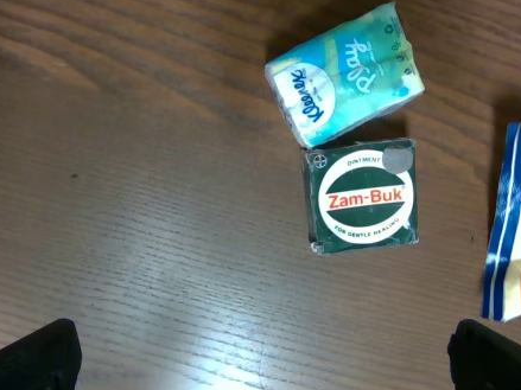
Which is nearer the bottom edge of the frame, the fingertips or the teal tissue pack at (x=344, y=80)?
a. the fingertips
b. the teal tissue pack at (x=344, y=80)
a.
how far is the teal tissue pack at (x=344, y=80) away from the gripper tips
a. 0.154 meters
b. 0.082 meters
a.
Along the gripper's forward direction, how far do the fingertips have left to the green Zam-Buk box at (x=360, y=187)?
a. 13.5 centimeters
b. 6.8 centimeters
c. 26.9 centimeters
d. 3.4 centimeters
a.
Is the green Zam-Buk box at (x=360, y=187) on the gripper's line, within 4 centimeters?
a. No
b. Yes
a.
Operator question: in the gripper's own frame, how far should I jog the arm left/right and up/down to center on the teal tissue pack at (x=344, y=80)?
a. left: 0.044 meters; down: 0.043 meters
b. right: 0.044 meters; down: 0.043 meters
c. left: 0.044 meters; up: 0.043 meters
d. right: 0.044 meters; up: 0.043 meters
d.
